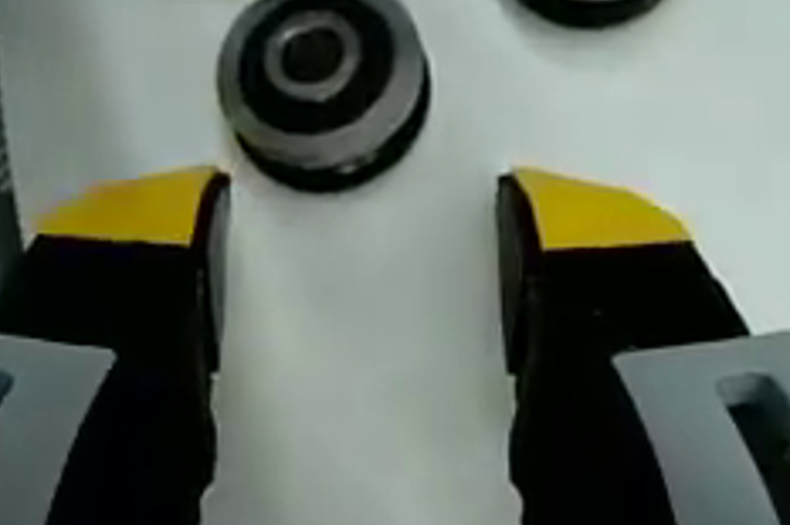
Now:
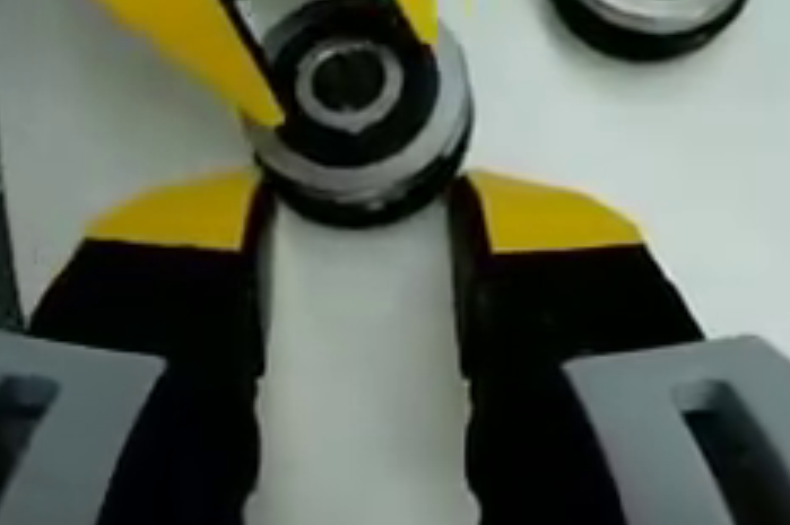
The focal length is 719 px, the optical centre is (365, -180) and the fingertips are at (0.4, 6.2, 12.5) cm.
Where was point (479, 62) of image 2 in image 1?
[432, 33]
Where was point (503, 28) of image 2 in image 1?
[455, 0]
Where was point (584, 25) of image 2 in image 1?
out of view
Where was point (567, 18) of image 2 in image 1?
out of view
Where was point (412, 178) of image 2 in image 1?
[380, 144]
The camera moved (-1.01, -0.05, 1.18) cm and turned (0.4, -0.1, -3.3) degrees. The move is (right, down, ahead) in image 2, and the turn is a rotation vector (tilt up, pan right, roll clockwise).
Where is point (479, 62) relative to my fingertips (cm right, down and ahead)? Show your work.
Same point in image 1: (432, 33)
Lens distortion: small
With the camera's turn undone = (432, 33) rotated by (-0.4, 0.1, 3.3) degrees = (421, 42)
Parallax in x = 421 - 479 = -58 px
Pixels from centre = 421 - 365 = 56 px
Depth = (focal length · move right - pixels from centre · move ahead) / parallax = (719 · (-1.01) - 56 · 1.18) / (-58) = (-726.19 - 66.08) / (-58) = -792.27 / (-58) = 13.7 cm
Right of the camera ≈ 2.3 cm
Down from the camera ≈ 4.9 cm
Offset = (right, down, depth) - fingertips = (2.3, 4.9, 13.7) - (0.4, 6.2, 12.5) = (1.9, -1.3, 1.2) cm
Would the fingertips close on that exact spot? maybe
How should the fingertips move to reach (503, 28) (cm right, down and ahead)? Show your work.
Same point in image 1: (455, 0)
Lens distortion: small
With the camera's turn undone = (455, 0) rotated by (-0.4, 0.1, 3.3) degrees = (446, 10)
Parallax in x = 446 - 503 = -57 px
Pixels from centre = 446 - 365 = 81 px
Depth = (focal length · move right - pixels from centre · move ahead) / parallax = (719 · (-1.01) - 81 · 1.18) / (-57) = (-726.19 - 95.58) / (-57) = -821.77 / (-57) = 14.4 cm
Right of the camera ≈ 2.9 cm
Down from the camera ≈ 4.4 cm
Offset = (right, down, depth) - fingertips = (2.9, 4.4, 14.4) - (0.4, 6.2, 12.5) = (2.5, -1.8, 1.9) cm
Would the fingertips close on that exact spot? no
